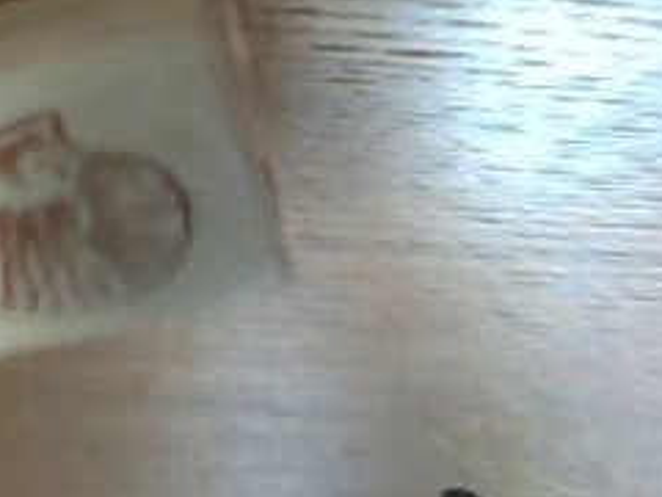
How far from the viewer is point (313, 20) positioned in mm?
90

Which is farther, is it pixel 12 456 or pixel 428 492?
pixel 428 492

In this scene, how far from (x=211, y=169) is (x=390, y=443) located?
0.352ft

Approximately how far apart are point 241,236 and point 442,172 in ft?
0.161

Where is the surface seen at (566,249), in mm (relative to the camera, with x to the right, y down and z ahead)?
(31, 0, 126)

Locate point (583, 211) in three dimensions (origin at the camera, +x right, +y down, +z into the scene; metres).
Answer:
(0.031, -0.005, 0.120)

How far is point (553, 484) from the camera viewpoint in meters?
0.181

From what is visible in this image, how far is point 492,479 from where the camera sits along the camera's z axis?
176 mm

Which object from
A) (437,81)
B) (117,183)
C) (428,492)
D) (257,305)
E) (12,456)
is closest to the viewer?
(117,183)

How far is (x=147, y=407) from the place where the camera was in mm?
140

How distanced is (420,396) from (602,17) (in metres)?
0.072

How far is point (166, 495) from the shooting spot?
16.4 cm

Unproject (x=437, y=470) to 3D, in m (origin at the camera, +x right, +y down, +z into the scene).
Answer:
(0.018, 0.040, 0.170)

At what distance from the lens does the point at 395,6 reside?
0.298 ft

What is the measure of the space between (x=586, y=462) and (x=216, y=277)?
0.412ft

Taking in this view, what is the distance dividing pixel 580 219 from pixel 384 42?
0.136ft

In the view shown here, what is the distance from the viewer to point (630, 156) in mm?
113

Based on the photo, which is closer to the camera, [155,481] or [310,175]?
[310,175]

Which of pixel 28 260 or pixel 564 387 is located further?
pixel 564 387

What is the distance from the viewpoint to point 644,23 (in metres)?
0.098

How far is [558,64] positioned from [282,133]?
3.0cm

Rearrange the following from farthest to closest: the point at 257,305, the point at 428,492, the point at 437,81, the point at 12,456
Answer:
the point at 428,492 → the point at 12,456 → the point at 257,305 → the point at 437,81

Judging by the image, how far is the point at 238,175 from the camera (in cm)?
6.2
